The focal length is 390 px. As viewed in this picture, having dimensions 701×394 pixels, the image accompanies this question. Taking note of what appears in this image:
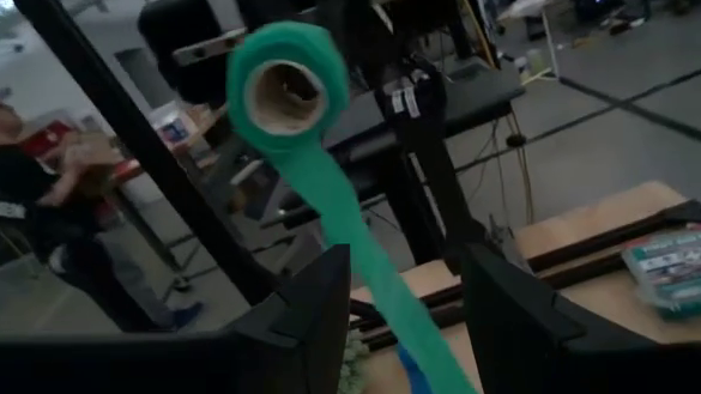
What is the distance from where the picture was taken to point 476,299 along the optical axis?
0.281 feet

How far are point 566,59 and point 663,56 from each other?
79.8 cm

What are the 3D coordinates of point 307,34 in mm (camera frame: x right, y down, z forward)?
(-15, -58, 136)

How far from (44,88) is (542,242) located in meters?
4.824

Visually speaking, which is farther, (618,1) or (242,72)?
(618,1)

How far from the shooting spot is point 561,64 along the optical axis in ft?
10.882

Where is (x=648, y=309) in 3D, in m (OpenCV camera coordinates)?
(0.438, 0.165, 0.550)

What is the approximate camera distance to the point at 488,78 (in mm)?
1043

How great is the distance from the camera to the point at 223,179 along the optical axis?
8.946 ft

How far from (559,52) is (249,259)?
3907 millimetres

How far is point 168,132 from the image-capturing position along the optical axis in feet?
8.301

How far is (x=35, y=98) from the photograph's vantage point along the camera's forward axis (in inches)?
154.33

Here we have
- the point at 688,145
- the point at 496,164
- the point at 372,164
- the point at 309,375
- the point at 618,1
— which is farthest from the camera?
the point at 618,1

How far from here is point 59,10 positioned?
0.459m

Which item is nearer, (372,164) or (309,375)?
(309,375)

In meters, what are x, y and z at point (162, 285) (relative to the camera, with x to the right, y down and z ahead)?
(-1.477, 0.696, 3.079)

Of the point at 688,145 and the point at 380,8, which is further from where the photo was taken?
the point at 688,145

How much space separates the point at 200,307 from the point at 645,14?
4.368 meters

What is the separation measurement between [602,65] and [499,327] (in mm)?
3652

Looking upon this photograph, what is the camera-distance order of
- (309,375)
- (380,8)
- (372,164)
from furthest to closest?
(372,164) → (380,8) → (309,375)

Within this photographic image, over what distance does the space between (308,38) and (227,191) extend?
2.746 meters

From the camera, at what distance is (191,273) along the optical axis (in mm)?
3090

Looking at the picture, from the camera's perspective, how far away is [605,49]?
315.9 centimetres
